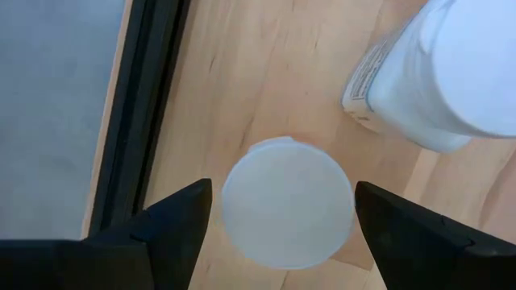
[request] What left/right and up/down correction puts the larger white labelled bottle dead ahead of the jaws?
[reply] 0.031 meters right, 0.050 meters up
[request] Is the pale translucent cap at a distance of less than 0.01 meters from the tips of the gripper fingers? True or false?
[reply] false
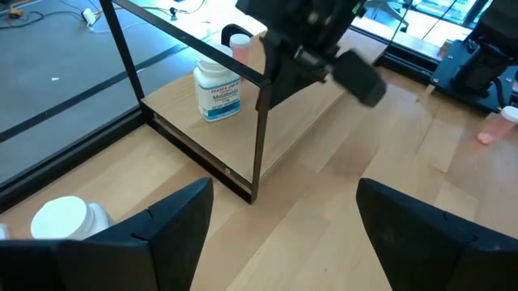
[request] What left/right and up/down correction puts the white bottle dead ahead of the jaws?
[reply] 0.060 meters left, 0.020 meters up
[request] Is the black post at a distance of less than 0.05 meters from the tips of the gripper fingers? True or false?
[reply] false
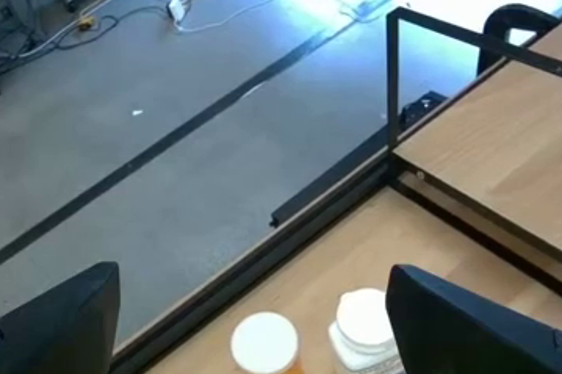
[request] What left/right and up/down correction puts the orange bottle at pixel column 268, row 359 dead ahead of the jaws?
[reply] 0.028 meters right, 0.151 meters down
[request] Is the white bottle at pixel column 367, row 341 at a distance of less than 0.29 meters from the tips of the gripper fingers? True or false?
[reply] true
